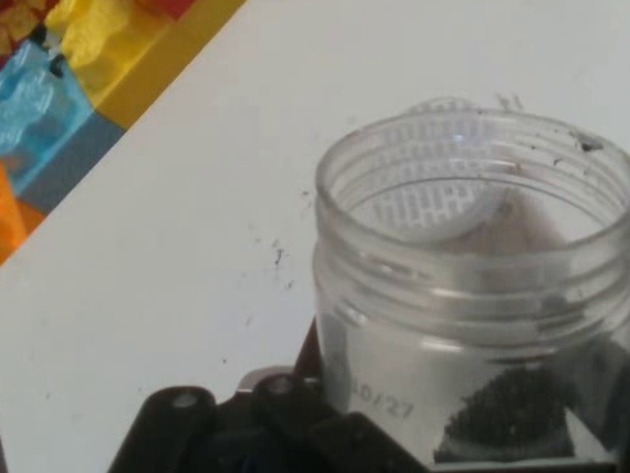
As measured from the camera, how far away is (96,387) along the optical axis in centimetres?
55.4

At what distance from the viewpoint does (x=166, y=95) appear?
0.672 metres

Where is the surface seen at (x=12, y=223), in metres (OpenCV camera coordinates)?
(-0.343, -0.016, 0.882)

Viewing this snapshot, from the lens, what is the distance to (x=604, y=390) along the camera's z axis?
0.146 meters

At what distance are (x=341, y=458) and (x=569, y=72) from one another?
0.393 meters

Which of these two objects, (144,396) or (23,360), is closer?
(144,396)

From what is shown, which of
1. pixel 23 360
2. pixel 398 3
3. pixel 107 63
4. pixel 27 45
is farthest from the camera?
pixel 27 45

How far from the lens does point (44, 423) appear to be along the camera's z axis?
0.567m

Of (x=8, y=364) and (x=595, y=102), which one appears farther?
(x=8, y=364)

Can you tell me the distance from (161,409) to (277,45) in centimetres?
52.1

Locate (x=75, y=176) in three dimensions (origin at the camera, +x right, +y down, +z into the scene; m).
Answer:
(-0.291, -0.073, 0.940)

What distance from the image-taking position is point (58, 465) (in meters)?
0.539

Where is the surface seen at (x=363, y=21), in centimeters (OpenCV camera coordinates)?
(3.6, -16.0, 57.2)

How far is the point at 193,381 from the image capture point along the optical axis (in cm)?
50.8

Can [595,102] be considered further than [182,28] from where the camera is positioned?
No

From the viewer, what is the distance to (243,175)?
0.571m

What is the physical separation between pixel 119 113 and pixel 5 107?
0.149 m

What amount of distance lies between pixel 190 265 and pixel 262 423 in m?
0.434

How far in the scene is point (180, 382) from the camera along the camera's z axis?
0.513m

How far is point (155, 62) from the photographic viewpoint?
0.913m

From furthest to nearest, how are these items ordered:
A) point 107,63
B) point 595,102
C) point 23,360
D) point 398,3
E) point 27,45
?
1. point 27,45
2. point 107,63
3. point 23,360
4. point 398,3
5. point 595,102

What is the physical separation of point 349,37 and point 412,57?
0.065m

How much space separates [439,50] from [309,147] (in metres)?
0.110
